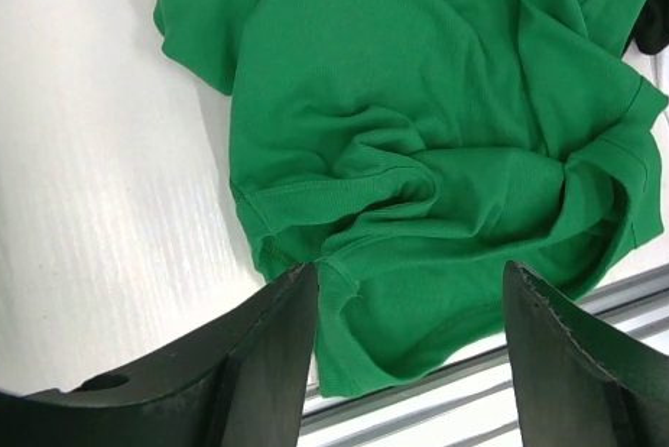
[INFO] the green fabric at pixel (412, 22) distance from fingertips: 0.217 metres.
